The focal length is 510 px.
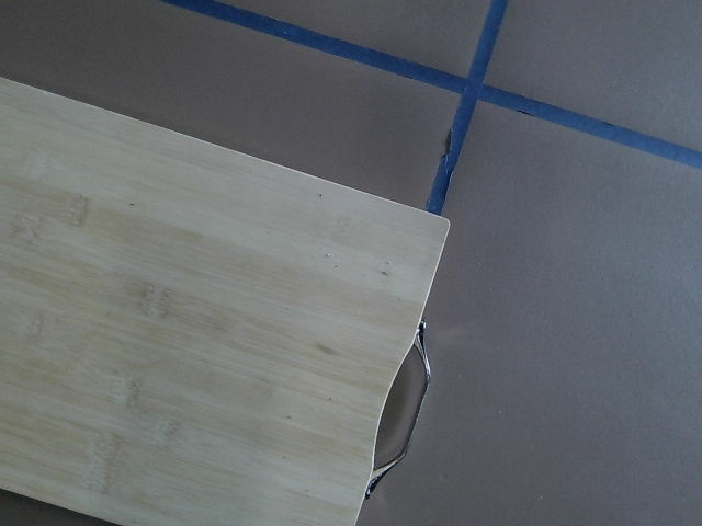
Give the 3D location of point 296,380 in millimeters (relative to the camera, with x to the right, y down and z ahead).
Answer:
(-34, 74, 314)

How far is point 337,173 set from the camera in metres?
0.32

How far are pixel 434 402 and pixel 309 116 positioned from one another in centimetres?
20.1

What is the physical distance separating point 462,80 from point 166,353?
254mm

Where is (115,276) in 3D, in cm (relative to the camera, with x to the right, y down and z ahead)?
(-14.6, 0.9, 31.3)

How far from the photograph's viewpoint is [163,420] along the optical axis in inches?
12.38

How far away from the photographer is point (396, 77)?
1.066 ft

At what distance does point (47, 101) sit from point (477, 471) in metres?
0.36

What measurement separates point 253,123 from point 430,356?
0.615 ft

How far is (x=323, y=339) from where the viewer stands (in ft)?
1.03

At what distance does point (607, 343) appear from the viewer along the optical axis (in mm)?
330

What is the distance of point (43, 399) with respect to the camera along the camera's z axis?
0.32 metres

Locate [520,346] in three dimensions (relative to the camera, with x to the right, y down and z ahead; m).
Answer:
(0.109, 0.055, 0.329)

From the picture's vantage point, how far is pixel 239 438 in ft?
1.03

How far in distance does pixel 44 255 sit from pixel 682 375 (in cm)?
41.5

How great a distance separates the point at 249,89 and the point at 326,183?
0.08 metres

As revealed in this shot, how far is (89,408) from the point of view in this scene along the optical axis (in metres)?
0.32

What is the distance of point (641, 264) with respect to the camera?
32.9cm
